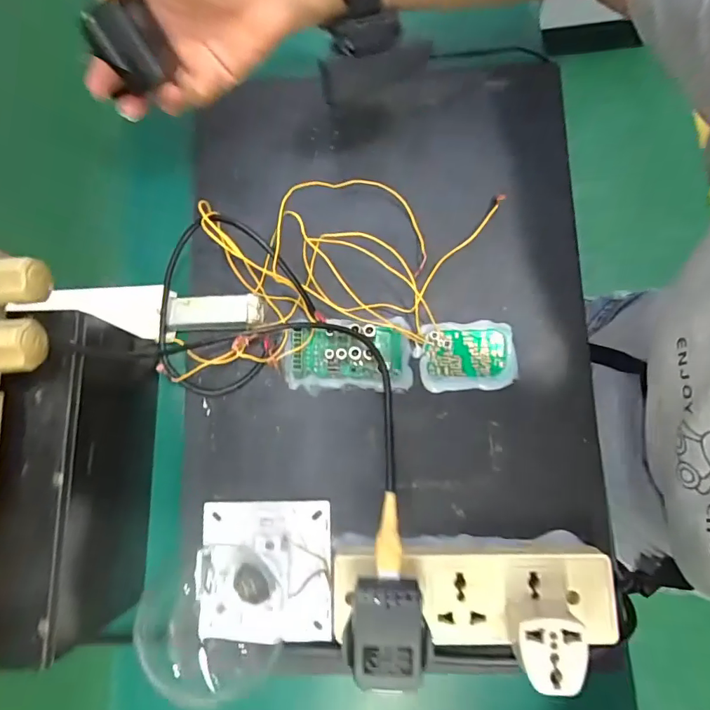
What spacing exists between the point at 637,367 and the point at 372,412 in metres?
0.224

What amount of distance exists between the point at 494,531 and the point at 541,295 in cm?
17.1

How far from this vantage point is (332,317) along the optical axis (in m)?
0.356

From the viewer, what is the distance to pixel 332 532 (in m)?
0.335

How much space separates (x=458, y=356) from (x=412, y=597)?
16.4 centimetres

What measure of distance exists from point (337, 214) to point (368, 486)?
0.204 m

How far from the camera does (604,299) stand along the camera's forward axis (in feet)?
1.695

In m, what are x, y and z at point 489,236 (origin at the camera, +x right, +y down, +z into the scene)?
(0.104, -0.092, 0.375)

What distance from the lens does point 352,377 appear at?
0.349 meters

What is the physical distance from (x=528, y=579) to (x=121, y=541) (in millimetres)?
275

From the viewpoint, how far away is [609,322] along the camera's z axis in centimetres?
48.3

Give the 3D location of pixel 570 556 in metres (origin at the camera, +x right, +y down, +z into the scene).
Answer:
(0.132, 0.123, 0.297)

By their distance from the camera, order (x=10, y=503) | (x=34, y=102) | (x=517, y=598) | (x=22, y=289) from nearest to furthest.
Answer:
(x=22, y=289)
(x=10, y=503)
(x=517, y=598)
(x=34, y=102)

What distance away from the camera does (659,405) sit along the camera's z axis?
1.026 feet

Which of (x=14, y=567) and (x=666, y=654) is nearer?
(x=14, y=567)

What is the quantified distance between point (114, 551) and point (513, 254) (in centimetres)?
36.0

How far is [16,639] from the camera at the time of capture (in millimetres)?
237

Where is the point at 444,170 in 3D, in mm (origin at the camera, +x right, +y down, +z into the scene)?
(71, -147, 384)

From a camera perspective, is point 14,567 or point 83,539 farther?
point 83,539

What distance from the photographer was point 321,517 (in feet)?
1.102

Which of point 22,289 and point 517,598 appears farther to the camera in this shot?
point 517,598

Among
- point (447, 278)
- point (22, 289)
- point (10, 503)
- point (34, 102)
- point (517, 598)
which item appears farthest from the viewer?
point (34, 102)

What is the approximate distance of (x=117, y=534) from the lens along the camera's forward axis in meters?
0.341
